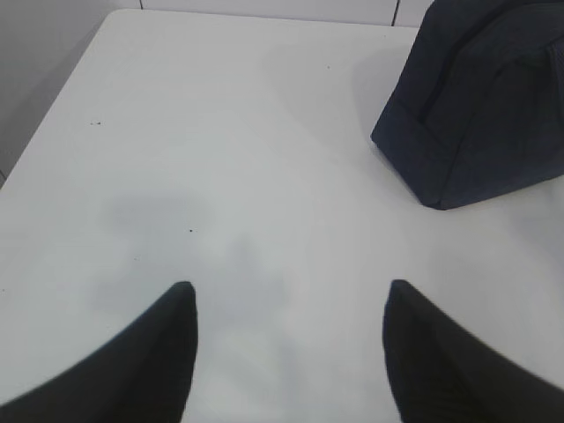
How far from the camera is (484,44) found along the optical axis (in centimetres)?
34.9

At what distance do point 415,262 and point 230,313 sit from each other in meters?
0.180

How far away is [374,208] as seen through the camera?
0.454 meters

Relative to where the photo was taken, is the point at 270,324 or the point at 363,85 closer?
the point at 270,324

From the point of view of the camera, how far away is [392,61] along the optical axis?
2.066 feet

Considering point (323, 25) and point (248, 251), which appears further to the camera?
point (323, 25)

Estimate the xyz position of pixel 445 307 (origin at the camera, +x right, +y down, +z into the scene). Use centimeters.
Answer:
(14.4, 9.7, 38.5)

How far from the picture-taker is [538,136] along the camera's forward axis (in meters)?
0.396

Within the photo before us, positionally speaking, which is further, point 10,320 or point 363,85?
point 363,85

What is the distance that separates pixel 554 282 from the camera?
1.331 feet

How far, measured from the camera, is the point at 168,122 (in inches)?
20.78

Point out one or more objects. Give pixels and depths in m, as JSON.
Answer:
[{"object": "lunch bag", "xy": [480, 107], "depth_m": 0.365}]

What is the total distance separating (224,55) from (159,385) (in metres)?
0.589

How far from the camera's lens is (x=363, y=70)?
61.3cm

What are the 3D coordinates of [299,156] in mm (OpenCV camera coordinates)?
(20, -47, 500)

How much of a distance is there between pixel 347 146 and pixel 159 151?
219 millimetres

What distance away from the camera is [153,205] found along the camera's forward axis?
44.5 cm

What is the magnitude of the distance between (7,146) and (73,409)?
900 millimetres
